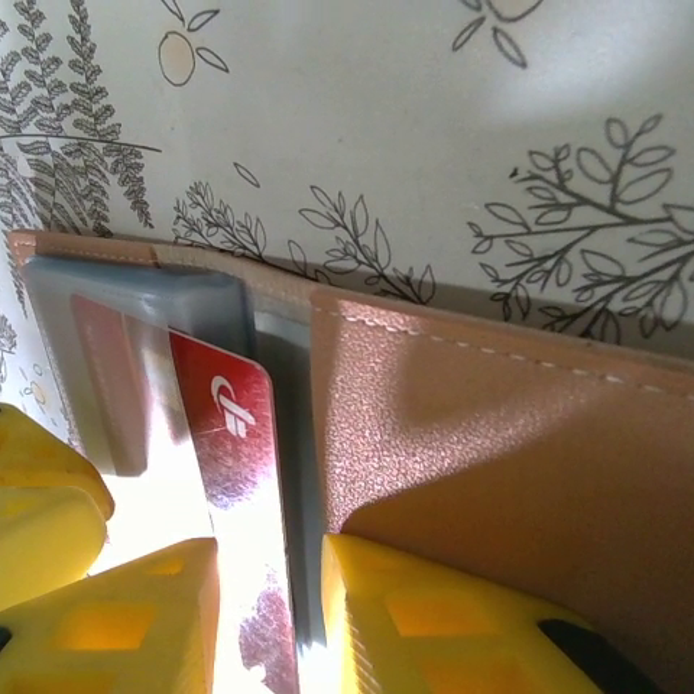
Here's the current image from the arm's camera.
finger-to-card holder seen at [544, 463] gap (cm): 4.8
